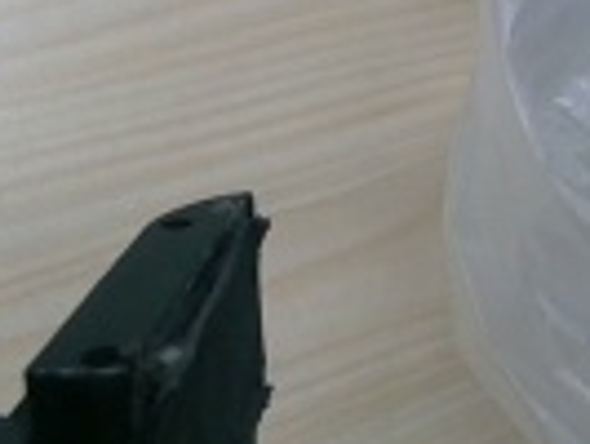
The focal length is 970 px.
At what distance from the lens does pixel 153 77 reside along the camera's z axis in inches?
10.56

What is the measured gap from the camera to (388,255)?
24.0 cm

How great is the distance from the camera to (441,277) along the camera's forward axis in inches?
9.34

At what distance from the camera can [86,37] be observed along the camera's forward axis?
0.28 meters

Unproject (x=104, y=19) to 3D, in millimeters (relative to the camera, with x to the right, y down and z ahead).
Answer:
(-52, -57, 280)

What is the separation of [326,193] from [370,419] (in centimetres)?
6.4

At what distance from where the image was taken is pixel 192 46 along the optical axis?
0.28m

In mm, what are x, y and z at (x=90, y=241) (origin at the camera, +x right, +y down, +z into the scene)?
(-46, 4, 233)

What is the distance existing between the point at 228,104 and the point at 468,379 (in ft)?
0.33

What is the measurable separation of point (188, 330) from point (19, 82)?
7.75 inches

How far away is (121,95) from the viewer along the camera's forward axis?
263mm

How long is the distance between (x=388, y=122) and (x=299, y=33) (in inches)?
1.62

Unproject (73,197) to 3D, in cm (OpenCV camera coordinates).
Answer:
(-5.1, -0.6, 24.1)

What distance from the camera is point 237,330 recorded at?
9.4cm

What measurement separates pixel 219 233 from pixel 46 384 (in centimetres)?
2.6

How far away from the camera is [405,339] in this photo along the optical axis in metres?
0.23

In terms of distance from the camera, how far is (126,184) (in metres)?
0.24
